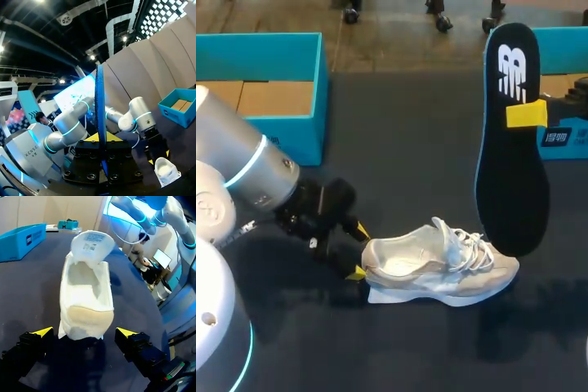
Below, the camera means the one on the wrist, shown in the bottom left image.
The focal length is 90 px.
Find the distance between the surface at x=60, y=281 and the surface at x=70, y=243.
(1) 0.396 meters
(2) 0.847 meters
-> (1) 0.396 meters
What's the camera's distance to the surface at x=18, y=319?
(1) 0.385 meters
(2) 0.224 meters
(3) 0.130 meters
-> (3) 0.130 meters
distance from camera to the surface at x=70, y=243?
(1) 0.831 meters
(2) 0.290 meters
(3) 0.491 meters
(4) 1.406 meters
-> (3) 0.491 meters
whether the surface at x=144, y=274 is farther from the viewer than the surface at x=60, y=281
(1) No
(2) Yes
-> (2) Yes
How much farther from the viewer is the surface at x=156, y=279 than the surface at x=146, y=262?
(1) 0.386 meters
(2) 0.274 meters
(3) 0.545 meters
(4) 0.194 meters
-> (1) 0.386 meters
